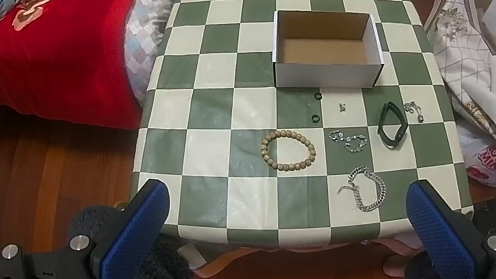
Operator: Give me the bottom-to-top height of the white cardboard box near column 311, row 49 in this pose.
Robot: Its top is 7.1 cm up.
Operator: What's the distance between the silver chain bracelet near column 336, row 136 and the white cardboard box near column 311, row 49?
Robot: Approximately 18.3 cm.
